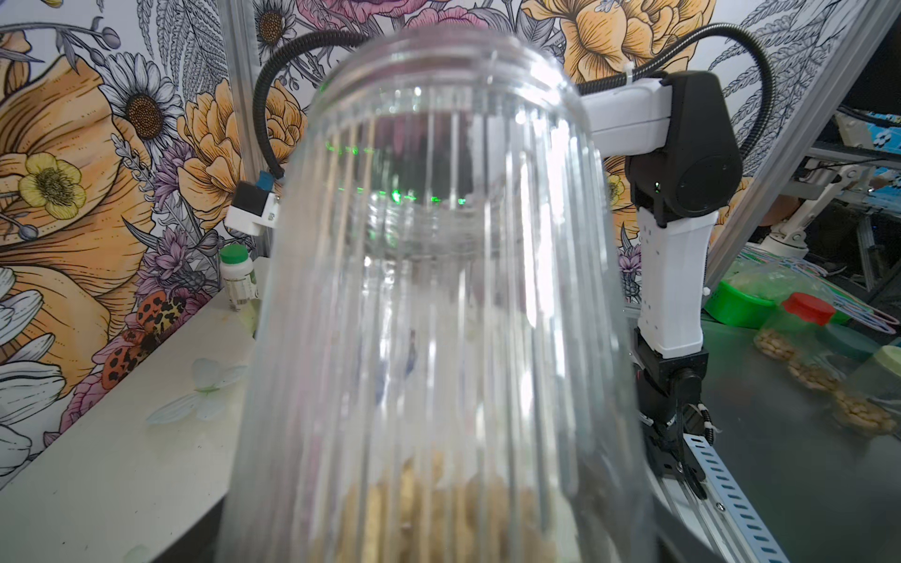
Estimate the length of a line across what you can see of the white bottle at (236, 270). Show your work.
Physical size ≈ 10.0 cm
Opposite edges: (228, 245), (247, 302)
Size in pixels = √((247 - 228)² + (302 - 245)²) = 60 px
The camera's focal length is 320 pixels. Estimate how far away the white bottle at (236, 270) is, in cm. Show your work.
Distance from the camera = focal length × physical size / size in pixels = 320 × 10.0 / 60 = 53.3 cm
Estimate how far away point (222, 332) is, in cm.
53.4
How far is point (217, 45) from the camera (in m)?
0.54
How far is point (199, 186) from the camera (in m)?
0.54
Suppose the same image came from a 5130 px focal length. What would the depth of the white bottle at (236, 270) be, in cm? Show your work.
Distance from the camera = focal length × physical size / size in pixels = 5130 × 10.0 / 60 = 855.0 cm
